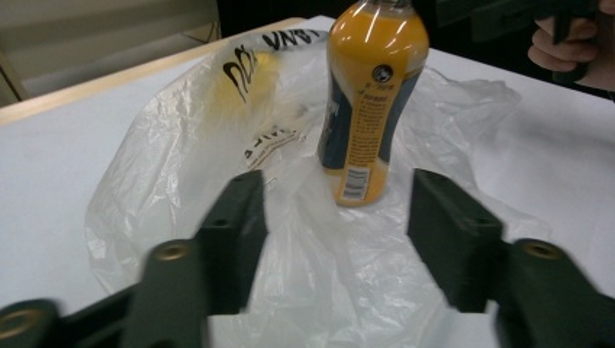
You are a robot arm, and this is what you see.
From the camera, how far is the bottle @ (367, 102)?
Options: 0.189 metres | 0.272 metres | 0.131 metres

0.189 metres

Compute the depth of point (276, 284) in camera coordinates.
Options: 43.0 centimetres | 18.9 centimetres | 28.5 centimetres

18.9 centimetres

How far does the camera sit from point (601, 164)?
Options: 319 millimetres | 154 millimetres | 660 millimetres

319 millimetres

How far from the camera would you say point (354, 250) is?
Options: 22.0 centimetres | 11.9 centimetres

22.0 centimetres

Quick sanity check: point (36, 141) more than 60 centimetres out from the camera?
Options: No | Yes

No

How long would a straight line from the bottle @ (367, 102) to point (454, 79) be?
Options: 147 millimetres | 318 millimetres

318 millimetres

